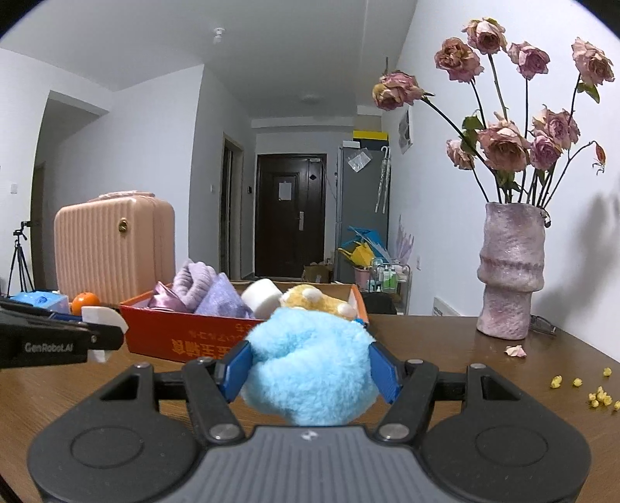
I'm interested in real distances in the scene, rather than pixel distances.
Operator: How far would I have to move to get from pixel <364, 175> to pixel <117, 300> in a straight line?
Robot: Around 277 centimeters, point to point.
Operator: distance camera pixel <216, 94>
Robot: Maybe 275 centimeters.
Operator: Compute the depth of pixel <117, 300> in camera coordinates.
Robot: Its depth is about 49 centimeters.
